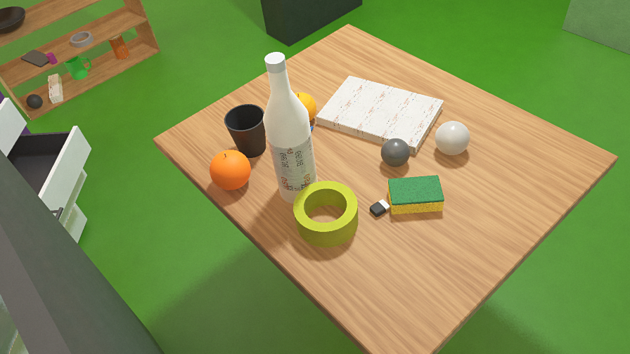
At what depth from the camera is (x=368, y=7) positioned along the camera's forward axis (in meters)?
2.571

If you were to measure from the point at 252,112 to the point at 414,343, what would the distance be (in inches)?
21.50

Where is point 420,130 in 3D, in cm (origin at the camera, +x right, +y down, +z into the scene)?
(21.4, -9.5, 98.9)

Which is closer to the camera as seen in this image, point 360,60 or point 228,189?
point 228,189

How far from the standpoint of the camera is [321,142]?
1.024 meters

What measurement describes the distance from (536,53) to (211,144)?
1717 millimetres

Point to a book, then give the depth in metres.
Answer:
(380, 112), 1.036 metres

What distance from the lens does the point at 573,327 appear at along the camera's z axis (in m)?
1.345

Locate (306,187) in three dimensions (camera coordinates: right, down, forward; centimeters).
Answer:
(-1.5, 1.8, 88.2)

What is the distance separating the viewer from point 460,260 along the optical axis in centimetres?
80.7

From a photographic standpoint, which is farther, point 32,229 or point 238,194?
point 238,194

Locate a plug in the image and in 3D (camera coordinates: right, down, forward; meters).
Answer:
(379, 208), at (0.116, 0.056, 0.878)

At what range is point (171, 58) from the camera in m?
2.426

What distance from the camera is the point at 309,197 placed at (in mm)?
875

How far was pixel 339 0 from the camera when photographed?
2.456 m

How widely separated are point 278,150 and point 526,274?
1.009m

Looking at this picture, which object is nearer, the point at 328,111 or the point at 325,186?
the point at 325,186

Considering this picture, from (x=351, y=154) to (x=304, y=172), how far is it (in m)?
0.166

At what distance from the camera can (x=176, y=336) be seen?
144.1 cm

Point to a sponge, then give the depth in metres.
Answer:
(415,194), 0.865 metres
